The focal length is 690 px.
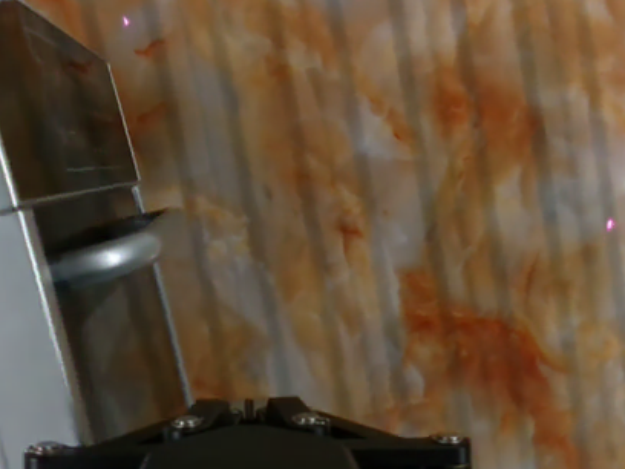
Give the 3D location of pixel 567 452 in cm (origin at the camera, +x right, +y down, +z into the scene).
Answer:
(18.0, 15.5, 51.1)

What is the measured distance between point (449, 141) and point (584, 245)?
0.118m

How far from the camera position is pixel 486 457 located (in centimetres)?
50.5

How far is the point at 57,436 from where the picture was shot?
204mm

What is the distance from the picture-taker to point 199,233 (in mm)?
468

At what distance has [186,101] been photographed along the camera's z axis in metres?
0.457

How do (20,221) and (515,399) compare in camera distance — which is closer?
(20,221)

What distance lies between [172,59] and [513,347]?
307 mm

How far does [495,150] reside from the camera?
0.482 meters

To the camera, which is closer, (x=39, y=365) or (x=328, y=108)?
(x=39, y=365)

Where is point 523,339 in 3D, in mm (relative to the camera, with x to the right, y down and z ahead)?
(146, 73, 498)

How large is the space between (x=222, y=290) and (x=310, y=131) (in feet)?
0.408

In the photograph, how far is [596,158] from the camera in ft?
1.604

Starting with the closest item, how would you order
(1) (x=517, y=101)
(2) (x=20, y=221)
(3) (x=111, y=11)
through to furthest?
1. (2) (x=20, y=221)
2. (3) (x=111, y=11)
3. (1) (x=517, y=101)

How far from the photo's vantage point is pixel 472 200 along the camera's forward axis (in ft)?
1.588

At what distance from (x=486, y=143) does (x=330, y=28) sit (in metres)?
0.131

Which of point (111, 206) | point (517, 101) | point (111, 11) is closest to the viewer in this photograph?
point (111, 206)

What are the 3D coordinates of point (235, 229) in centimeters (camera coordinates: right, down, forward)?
(-5.3, -0.4, 47.0)

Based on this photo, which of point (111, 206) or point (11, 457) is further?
point (111, 206)

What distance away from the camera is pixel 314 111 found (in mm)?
467

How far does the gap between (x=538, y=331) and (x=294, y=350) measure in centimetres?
17.0

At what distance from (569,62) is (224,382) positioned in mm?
318

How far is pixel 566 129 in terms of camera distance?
0.485 meters
